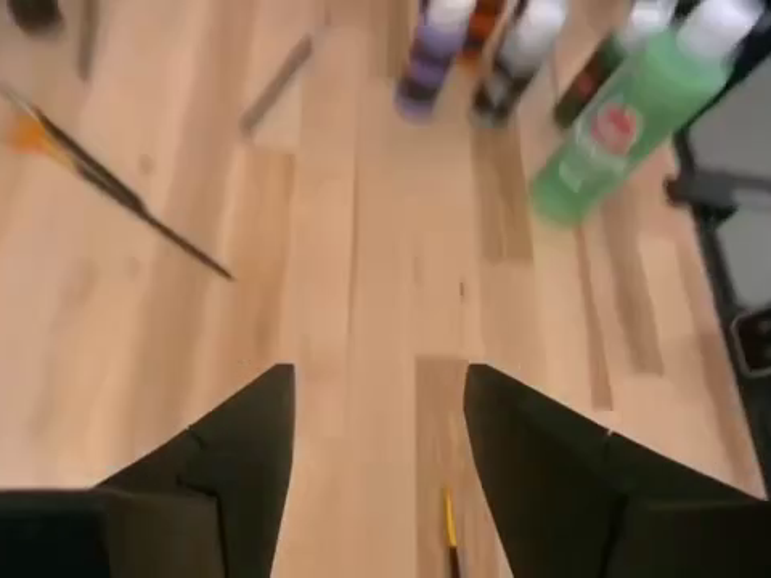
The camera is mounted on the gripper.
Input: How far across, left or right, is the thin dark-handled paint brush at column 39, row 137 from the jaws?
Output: It comes to 217 millimetres to the left.
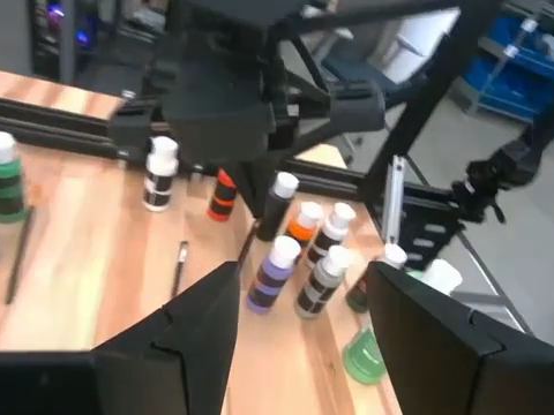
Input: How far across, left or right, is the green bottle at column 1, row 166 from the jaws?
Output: It comes to 284 millimetres to the left.
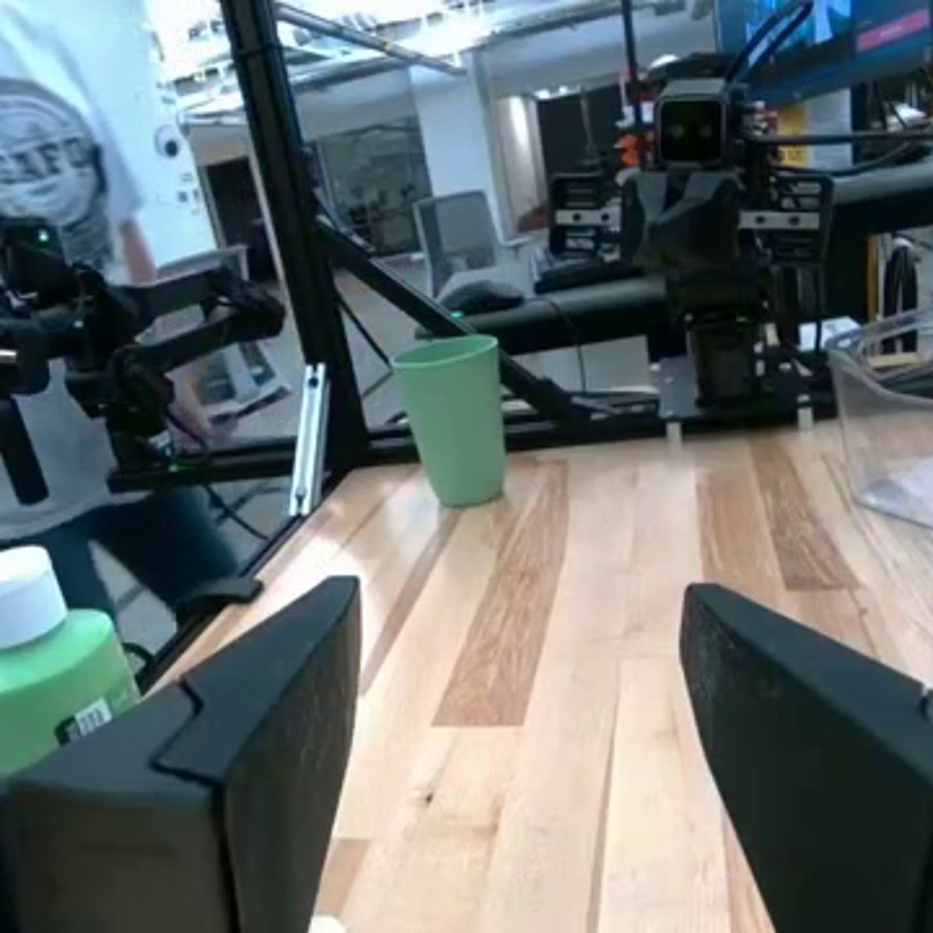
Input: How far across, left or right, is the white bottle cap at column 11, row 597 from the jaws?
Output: It comes to 139 millimetres to the left.
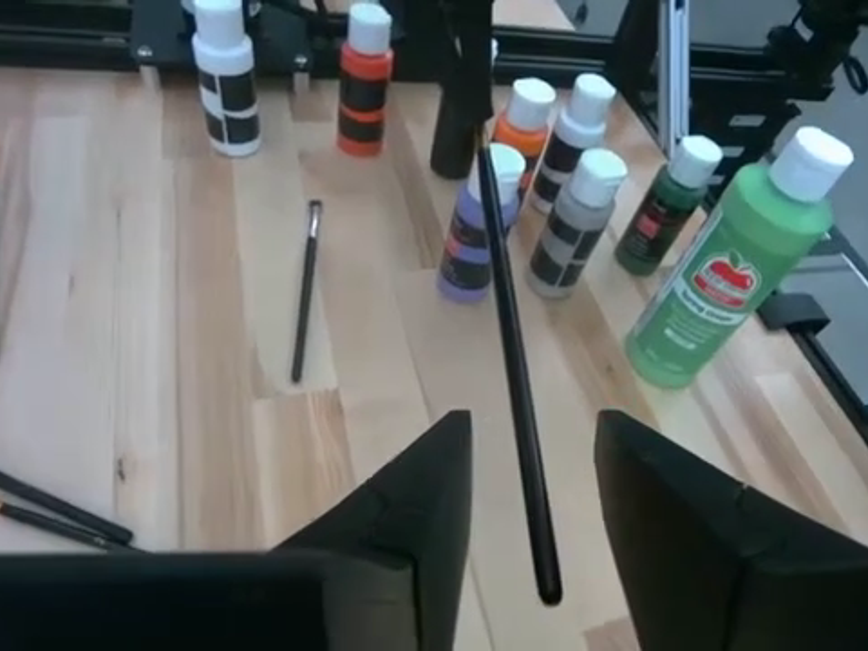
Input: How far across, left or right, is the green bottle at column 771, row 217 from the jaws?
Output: It comes to 116 millimetres to the right.
